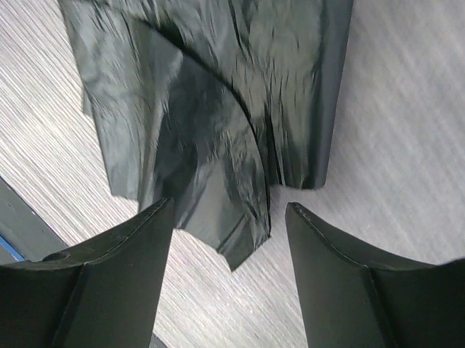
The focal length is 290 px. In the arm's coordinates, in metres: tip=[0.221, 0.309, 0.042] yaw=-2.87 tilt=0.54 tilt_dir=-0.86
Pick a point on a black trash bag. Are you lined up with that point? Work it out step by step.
Black trash bag: at (211, 94)
Where the gripper would land: (236, 192)
Error right in the image: about -0.014 m
Error up in the image: about 0.056 m
Image right, in the arm's axes = (cos(yaw), sin(yaw)) = (cos(-2.87), sin(-2.87)) = (-0.963, -0.268)
Image up, in the arm's axes = (-sin(yaw), cos(yaw)) = (0.268, -0.963)
Move = error right * image right + error up * image up = -0.014 * (-0.963, -0.268) + 0.056 * (0.268, -0.963) = (0.028, -0.050) m
New position = tip + move = (0.221, 0.309) + (0.028, -0.050) = (0.249, 0.259) m
Length of the move = sqrt(0.028^2 + (-0.050)^2) = 0.057 m
Lined up (within 0.02 m)? 0.057 >= 0.02, so no
